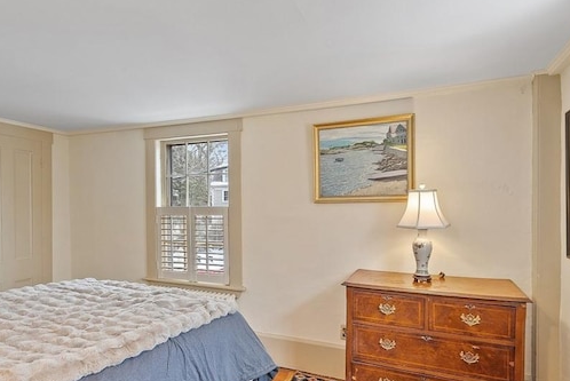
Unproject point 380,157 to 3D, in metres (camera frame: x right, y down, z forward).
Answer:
(0.72, -0.25, 2.97)

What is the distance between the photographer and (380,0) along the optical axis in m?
1.61

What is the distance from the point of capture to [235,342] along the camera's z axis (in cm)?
210

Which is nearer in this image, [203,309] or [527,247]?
[203,309]

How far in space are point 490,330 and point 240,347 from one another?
140cm

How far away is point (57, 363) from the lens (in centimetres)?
128

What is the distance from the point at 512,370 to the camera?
6.93 ft

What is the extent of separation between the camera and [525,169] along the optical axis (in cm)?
264

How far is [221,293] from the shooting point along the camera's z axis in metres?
3.41

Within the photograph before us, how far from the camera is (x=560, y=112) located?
2.49m

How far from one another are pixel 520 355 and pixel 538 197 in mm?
1009

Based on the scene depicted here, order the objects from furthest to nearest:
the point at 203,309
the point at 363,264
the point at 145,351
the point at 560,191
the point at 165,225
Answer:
the point at 165,225, the point at 363,264, the point at 560,191, the point at 203,309, the point at 145,351

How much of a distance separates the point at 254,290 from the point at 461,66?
2.29 metres

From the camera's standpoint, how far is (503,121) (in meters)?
2.70

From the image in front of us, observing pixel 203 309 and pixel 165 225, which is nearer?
pixel 203 309

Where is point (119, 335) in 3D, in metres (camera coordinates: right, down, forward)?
(-0.73, 0.64, 1.58)

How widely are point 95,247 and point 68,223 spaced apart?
1.56 feet

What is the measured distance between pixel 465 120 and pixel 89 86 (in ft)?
8.59

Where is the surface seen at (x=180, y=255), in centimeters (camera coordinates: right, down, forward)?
(-104, 65, 362)

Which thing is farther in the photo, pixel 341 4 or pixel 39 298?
pixel 39 298

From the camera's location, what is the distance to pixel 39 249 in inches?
147

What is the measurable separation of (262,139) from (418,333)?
1.95 meters

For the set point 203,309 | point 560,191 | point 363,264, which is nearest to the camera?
point 203,309
